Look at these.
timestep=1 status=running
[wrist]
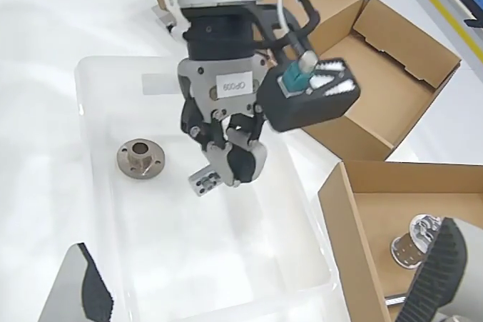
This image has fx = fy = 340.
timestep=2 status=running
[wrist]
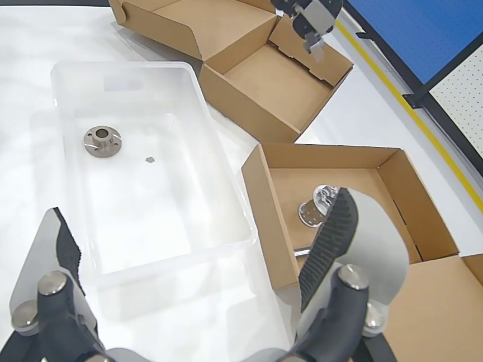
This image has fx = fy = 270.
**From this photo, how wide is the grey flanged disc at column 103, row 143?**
0.053 m.

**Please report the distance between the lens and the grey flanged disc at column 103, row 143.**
0.389 m.

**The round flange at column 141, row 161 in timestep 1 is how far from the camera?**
0.390 m.

